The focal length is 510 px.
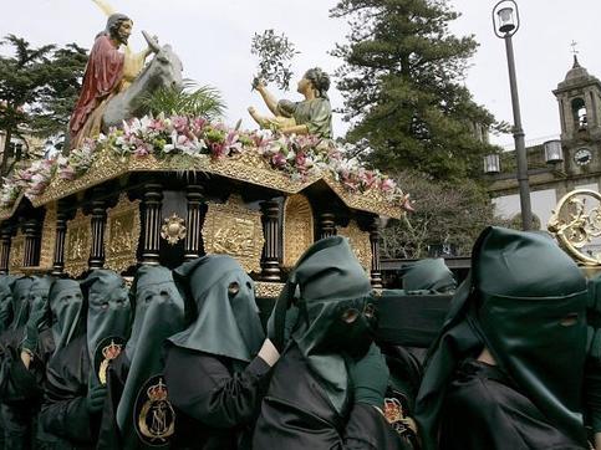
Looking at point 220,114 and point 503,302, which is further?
point 220,114

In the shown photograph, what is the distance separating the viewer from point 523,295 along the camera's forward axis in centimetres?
166

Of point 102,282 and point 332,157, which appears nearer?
point 102,282

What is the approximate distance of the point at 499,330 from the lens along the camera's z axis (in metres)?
1.69

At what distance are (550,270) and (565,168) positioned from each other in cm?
4599

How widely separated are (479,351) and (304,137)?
14.0 feet

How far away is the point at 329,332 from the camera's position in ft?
6.70

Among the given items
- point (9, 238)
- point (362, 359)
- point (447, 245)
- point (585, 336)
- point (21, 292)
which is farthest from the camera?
point (447, 245)

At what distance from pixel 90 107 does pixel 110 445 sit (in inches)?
238

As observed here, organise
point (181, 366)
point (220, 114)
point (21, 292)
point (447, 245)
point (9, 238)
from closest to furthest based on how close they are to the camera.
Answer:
point (181, 366) < point (21, 292) < point (220, 114) < point (9, 238) < point (447, 245)

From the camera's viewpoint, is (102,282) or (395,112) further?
(395,112)

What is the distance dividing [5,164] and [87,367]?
34987mm

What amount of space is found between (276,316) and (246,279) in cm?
47

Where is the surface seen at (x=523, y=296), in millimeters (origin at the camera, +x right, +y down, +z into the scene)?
(703, 227, 1657)

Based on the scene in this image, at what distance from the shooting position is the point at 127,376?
9.67 ft

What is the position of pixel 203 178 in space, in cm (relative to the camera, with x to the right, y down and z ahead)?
(-97, -47, 503)

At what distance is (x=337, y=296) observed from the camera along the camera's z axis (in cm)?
206

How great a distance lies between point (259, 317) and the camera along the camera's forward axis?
113 inches

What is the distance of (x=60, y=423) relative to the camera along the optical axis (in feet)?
10.5

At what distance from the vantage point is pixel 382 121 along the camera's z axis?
26238 millimetres

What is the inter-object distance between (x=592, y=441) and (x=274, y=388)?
1.13 meters

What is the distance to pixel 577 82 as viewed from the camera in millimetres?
41006

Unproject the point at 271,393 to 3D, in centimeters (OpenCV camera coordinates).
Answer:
(-12, 67, 204)
